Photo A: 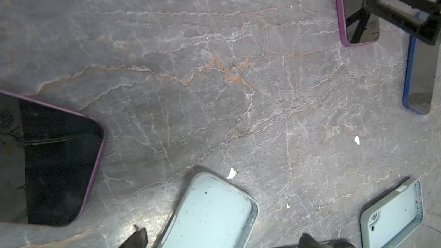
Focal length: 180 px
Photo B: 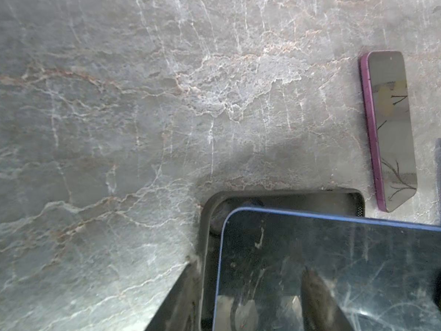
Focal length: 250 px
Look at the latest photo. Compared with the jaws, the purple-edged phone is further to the right in the image.
